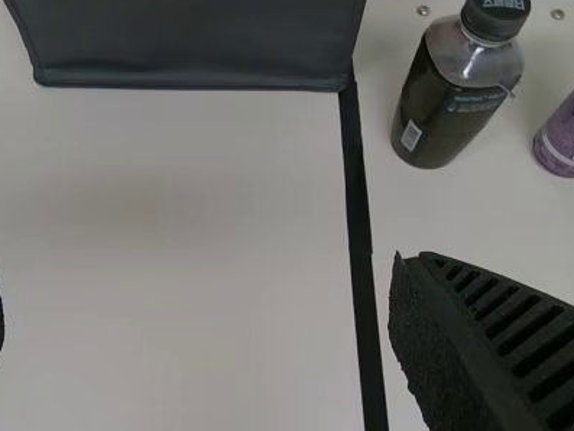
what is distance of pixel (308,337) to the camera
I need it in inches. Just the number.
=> 17.5
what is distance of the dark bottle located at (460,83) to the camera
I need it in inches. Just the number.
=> 16.3
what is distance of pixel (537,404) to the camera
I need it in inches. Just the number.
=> 3.0
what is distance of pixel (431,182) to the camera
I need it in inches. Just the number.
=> 20.4
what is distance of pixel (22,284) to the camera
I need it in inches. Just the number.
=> 17.4
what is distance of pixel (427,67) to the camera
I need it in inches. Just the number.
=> 16.9
